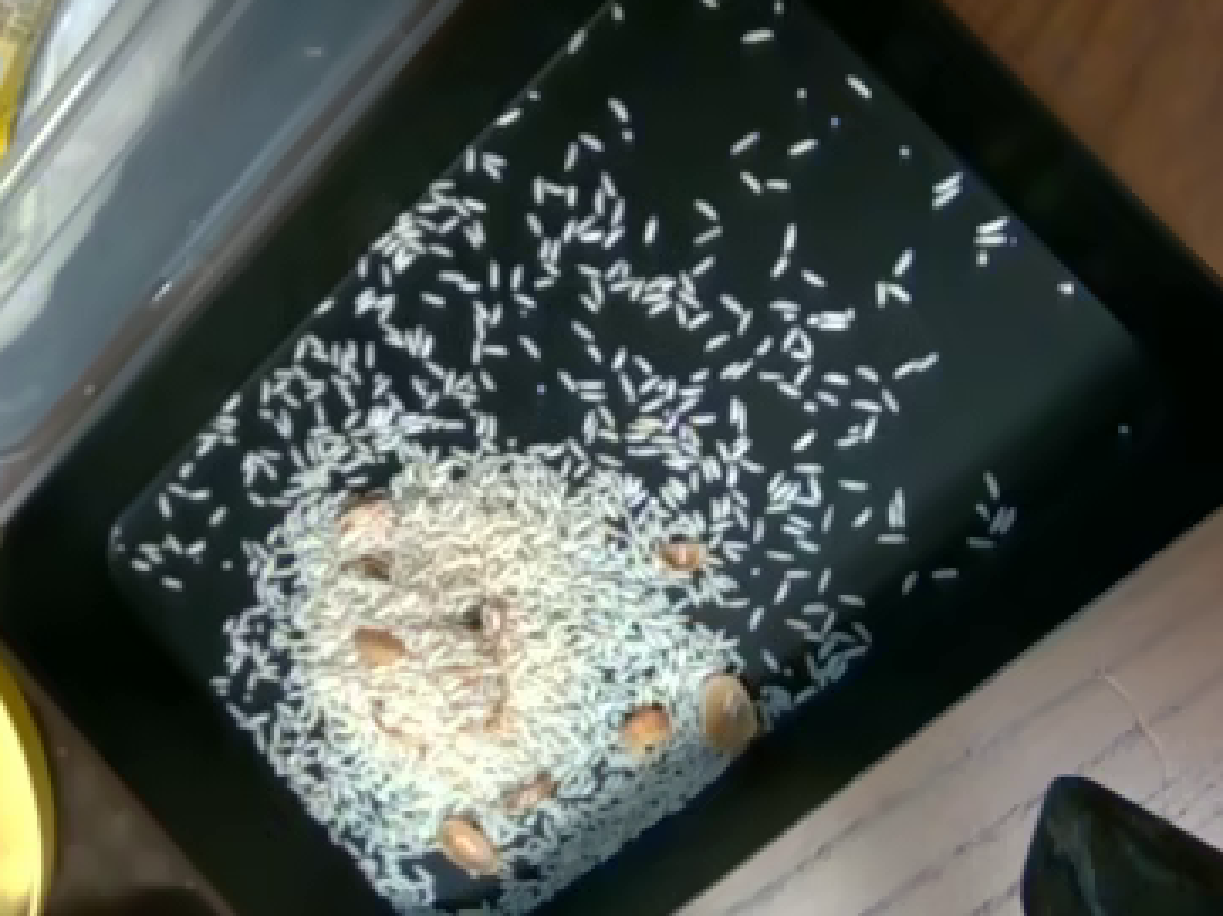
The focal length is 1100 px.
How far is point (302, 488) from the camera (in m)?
0.31
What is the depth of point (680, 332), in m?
0.28
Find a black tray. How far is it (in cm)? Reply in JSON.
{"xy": [1153, 441], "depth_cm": 25.2}
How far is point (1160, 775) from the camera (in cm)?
26.2
